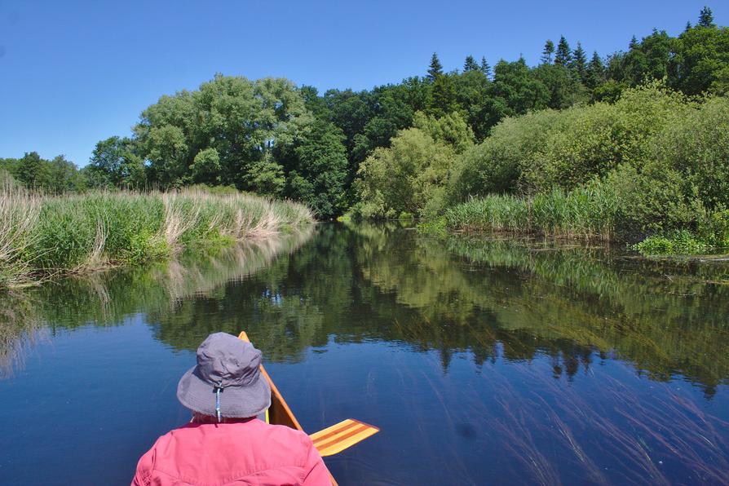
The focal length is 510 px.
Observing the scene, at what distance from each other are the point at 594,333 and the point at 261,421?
6371 mm

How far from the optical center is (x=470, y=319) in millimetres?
8305

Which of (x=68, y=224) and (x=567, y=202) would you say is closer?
(x=68, y=224)

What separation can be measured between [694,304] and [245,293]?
8.65 m

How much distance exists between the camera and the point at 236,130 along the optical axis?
49000mm

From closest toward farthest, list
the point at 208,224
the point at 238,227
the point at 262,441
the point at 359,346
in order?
the point at 262,441 → the point at 359,346 → the point at 208,224 → the point at 238,227

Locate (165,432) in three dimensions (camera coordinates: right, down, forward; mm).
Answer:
(-1778, 1690, 4547)

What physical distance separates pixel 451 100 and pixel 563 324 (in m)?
56.3

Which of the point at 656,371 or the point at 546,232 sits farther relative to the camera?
the point at 546,232

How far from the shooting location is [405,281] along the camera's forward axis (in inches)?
491

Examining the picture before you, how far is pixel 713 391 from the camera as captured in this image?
16.6 feet

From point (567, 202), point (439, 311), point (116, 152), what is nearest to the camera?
point (439, 311)

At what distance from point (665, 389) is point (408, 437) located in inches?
110

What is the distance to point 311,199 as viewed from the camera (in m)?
53.3

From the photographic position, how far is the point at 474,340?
23.5ft

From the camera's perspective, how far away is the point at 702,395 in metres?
4.98

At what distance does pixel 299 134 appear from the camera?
52156 mm

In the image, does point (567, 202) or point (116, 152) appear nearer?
point (567, 202)

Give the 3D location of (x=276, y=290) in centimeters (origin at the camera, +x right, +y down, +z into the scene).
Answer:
(-203, 110, 1172)

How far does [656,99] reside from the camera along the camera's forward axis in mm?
22062

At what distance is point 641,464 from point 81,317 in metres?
8.76

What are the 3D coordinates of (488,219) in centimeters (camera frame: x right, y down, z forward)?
(635, -119, 2603)

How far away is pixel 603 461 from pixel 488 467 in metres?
0.87
